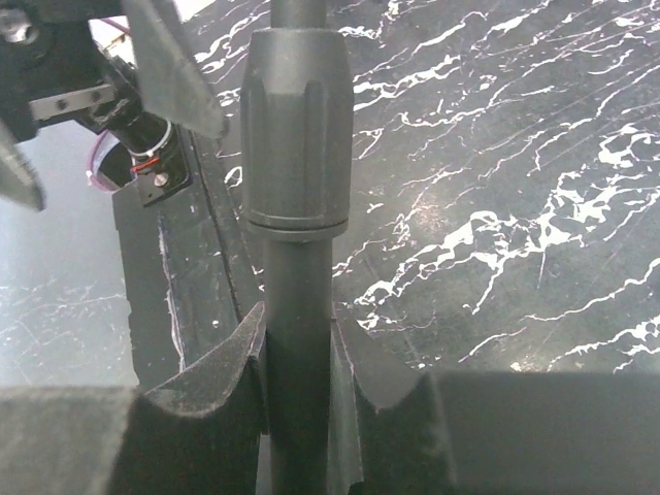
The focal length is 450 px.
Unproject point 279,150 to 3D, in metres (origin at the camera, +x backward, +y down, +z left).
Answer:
(-0.090, -0.020, 0.010)

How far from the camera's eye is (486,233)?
0.375 m

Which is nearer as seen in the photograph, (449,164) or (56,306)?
(449,164)

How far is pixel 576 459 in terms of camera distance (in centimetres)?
3.1

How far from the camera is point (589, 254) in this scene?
0.340 metres

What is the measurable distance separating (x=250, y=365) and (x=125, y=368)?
1.317 feet

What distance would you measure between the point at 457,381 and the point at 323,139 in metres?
0.065

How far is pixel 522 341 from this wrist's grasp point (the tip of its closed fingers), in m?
0.237

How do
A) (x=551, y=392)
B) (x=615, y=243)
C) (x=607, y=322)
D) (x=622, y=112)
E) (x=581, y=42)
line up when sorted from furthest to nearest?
(x=581, y=42) > (x=622, y=112) > (x=615, y=243) > (x=607, y=322) > (x=551, y=392)

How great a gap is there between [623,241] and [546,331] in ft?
0.292

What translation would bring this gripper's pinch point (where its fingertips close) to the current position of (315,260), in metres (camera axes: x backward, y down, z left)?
(0.047, -0.018, -0.006)

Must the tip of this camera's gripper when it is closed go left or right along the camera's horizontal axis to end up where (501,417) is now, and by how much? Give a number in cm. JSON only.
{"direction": "right", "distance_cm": 2.2}

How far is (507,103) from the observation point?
427mm

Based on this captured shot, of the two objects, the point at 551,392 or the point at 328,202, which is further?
the point at 328,202

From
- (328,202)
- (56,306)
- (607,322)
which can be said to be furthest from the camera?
(56,306)

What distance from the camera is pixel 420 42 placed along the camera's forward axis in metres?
0.502

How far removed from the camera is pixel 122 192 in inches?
22.13

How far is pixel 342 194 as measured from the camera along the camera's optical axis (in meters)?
0.100

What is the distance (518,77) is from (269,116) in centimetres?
42.0

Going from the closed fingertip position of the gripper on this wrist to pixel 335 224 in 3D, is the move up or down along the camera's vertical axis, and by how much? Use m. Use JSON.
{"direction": "up", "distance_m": 0.026}

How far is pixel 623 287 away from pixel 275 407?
0.303 meters

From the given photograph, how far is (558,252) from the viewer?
348mm

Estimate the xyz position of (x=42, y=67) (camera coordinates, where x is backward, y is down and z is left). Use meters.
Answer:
(-0.228, -0.096, 0.152)

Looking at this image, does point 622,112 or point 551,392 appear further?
point 622,112

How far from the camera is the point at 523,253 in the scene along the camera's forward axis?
0.357 metres

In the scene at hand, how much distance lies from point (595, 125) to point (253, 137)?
1.272ft

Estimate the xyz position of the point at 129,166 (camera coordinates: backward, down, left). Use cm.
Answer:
(-58.3, -10.8, 26.8)
